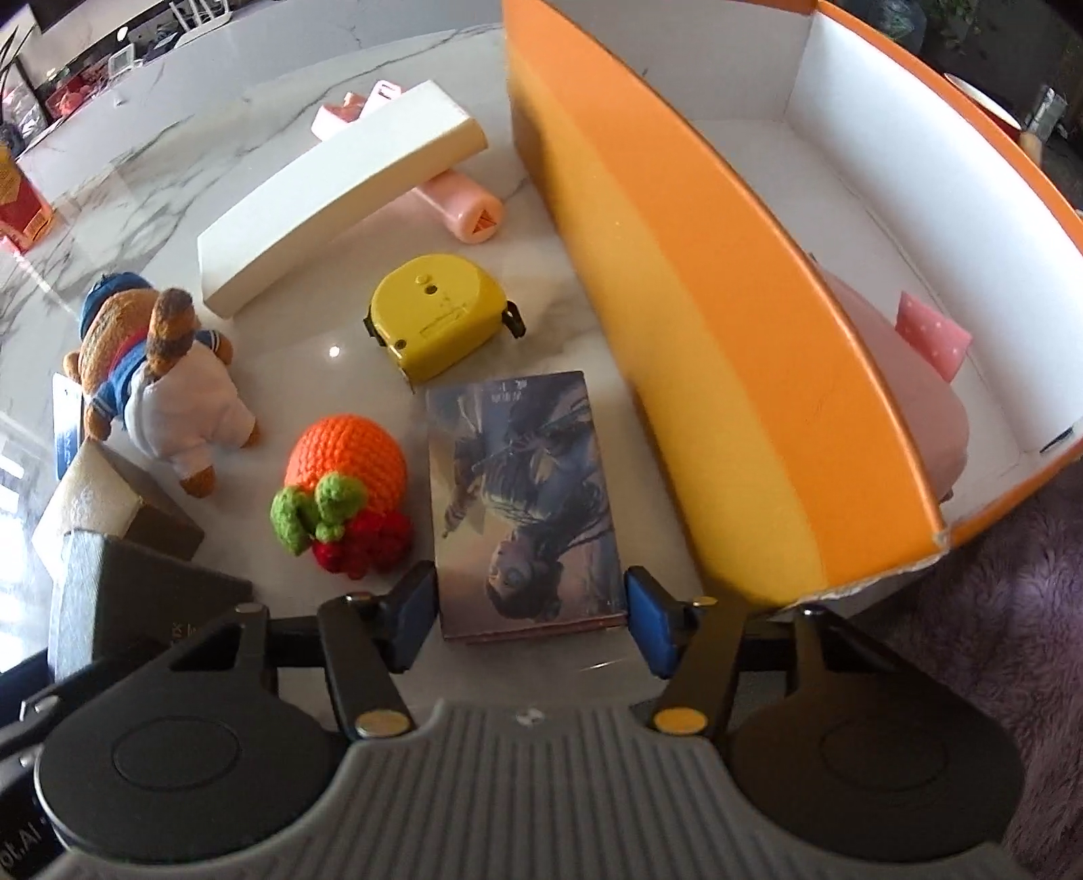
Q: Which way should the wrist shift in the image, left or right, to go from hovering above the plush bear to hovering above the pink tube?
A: right
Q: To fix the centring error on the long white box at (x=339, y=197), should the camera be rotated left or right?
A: left
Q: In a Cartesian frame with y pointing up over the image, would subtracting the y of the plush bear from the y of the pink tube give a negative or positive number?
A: positive
